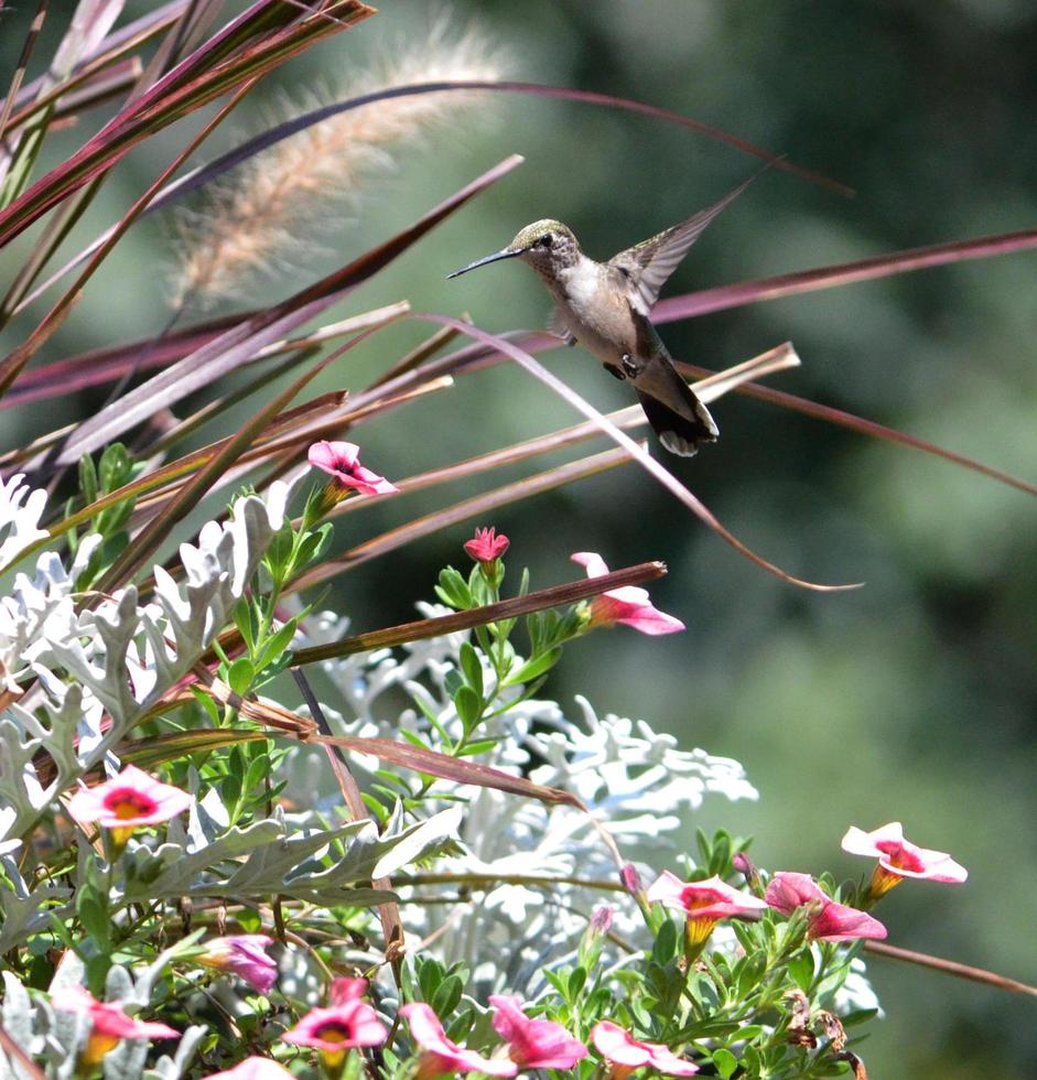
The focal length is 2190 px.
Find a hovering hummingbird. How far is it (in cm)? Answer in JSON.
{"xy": [622, 313], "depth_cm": 63.4}
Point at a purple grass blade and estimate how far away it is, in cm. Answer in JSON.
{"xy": [439, 86], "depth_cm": 57.0}
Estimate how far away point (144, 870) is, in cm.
42.7
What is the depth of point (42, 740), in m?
0.426
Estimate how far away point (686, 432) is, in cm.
63.7
